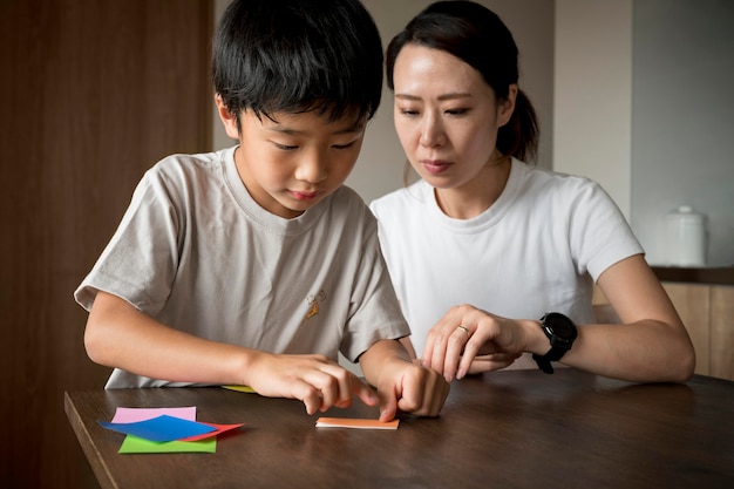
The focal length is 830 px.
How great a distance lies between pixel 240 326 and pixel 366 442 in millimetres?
487

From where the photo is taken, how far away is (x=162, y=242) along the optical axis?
3.84 feet

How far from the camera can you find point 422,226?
183cm

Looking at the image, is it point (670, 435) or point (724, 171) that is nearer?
point (670, 435)

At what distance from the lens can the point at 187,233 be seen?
1213 millimetres

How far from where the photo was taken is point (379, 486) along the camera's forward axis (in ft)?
2.26

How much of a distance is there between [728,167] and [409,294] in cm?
175

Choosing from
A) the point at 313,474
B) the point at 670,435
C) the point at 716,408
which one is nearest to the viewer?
the point at 313,474

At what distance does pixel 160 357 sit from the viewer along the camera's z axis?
105cm

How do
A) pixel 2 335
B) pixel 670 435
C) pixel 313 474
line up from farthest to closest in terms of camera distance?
pixel 2 335 → pixel 670 435 → pixel 313 474

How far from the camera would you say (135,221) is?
1149 millimetres

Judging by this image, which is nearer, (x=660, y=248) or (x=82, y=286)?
(x=82, y=286)

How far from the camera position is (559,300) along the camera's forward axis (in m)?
1.75

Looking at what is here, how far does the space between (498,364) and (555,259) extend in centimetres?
49

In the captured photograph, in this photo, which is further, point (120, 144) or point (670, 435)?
point (120, 144)

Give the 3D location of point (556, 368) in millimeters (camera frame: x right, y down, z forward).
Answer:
(314, 206, 1376)

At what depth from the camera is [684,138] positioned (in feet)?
10.4

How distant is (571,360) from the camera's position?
1296mm

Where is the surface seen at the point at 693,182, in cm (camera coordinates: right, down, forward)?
(124, -24, 314)

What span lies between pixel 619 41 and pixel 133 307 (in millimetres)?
2823

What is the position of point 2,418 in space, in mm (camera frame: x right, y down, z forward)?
(-1297, 618, 2953)

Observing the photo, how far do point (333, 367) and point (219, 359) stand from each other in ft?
0.54

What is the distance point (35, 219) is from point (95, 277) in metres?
2.08
